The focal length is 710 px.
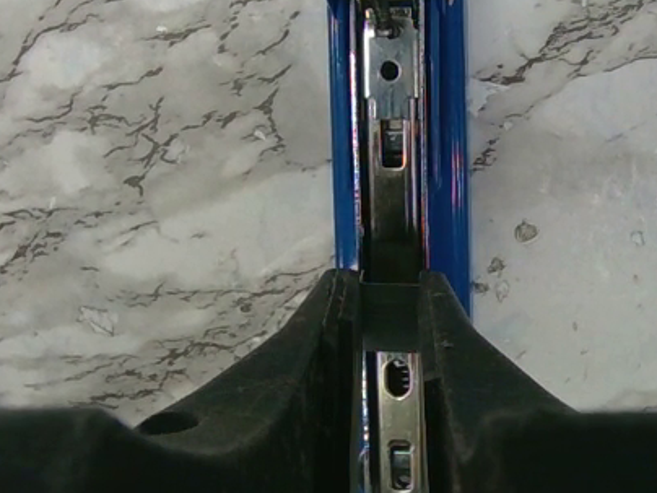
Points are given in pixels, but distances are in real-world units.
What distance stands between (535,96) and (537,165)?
0.017 m

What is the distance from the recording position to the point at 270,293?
0.645ft

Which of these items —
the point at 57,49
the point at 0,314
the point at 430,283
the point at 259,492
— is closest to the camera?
the point at 259,492

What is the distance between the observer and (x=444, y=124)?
6.52 inches

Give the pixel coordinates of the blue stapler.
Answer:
[449,127]

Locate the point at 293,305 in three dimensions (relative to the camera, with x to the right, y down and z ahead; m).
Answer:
(-0.009, 0.016, 0.196)

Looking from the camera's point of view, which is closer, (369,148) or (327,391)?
(327,391)

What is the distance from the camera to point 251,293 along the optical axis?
198 millimetres

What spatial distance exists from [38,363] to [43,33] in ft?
0.309

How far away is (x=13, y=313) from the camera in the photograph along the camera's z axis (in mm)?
213

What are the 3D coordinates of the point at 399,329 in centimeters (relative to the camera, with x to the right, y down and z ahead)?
(1.5, 1.7, 15.1)

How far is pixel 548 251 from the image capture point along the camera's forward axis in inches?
7.01

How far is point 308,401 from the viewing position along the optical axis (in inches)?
3.29

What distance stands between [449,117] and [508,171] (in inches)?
0.86

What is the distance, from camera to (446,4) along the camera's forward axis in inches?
6.17

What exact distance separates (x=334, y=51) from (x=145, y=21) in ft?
0.160

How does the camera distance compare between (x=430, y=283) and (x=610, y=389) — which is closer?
(x=430, y=283)

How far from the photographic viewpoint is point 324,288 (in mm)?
132
